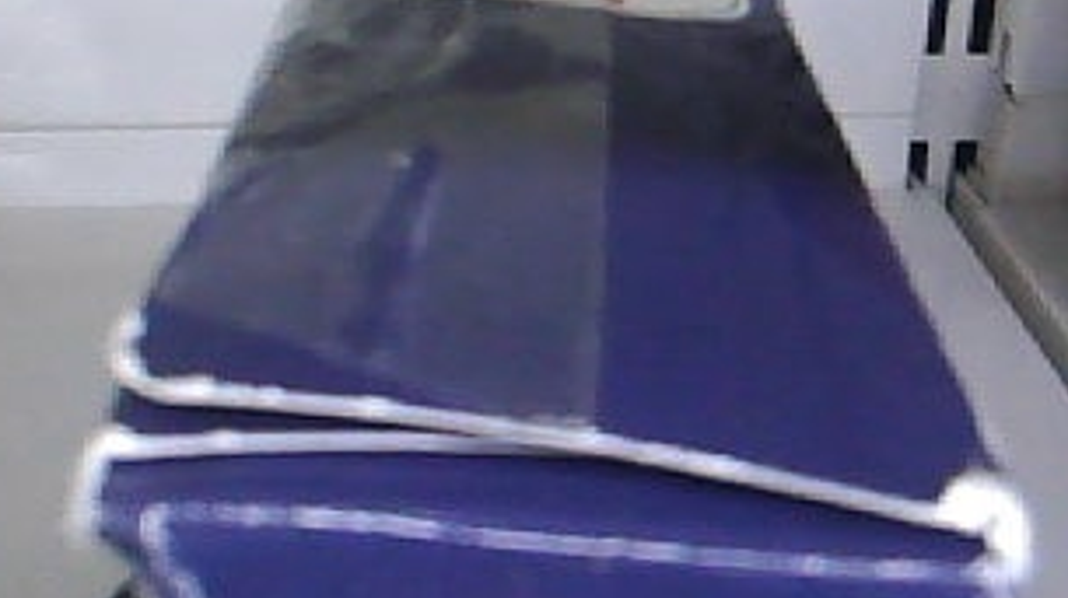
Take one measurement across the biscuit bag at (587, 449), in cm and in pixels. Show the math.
Actual span ~ 4.0 cm
Edge pixels: (92, 449), (982, 449)
Span in pixels = 982 - 92 = 890 px
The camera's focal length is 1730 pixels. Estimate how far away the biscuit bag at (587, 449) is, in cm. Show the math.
Depth = focal length * actual span / span in pixels = 1730 * 4.0 / 890 = 7.8 cm
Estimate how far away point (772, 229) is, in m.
0.099
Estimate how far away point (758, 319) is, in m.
0.088
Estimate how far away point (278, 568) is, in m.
0.074
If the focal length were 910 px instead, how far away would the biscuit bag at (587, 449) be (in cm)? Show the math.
Depth = focal length * actual span / span in pixels = 910 * 4.0 / 890 = 4.1 cm
